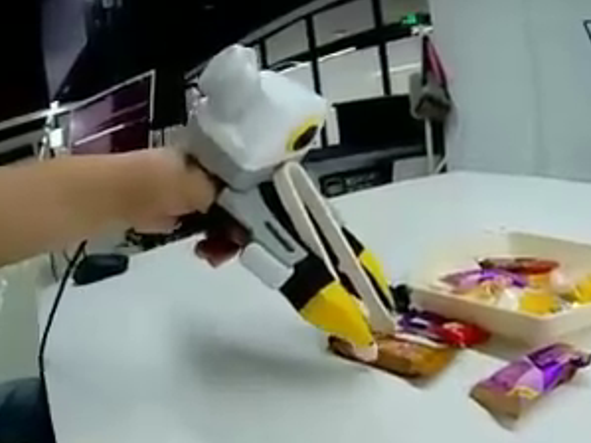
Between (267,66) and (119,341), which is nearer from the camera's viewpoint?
(119,341)

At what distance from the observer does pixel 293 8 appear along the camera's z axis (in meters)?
4.328

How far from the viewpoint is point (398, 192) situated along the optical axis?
0.980 meters

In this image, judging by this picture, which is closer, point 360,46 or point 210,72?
point 210,72

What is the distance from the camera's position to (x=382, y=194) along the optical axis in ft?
3.155

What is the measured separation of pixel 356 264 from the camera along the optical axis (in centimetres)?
28.9

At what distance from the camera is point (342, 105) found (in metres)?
3.844

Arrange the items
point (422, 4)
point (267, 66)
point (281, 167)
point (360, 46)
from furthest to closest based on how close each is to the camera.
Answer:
point (267, 66) > point (360, 46) > point (422, 4) > point (281, 167)

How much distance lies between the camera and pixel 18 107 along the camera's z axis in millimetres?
4717

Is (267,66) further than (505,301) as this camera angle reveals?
Yes

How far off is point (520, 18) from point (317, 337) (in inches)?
109.58

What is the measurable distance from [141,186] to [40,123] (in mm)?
6061

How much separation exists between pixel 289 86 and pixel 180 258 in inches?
18.23

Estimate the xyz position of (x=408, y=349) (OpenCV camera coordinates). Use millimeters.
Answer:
(77, 85, 265)

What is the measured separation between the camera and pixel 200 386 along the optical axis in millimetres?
277

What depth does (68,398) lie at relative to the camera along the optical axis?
278 mm

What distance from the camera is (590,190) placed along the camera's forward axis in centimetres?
82.4

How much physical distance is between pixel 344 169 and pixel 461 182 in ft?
4.950

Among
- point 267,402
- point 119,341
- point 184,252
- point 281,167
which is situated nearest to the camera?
point 267,402

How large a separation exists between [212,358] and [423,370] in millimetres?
167

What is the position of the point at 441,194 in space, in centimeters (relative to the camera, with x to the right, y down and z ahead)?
(32.7, -6.7, 90.0)

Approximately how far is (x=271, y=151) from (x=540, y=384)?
212mm

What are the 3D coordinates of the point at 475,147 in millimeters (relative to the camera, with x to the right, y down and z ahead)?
(1219, -548, 2660)
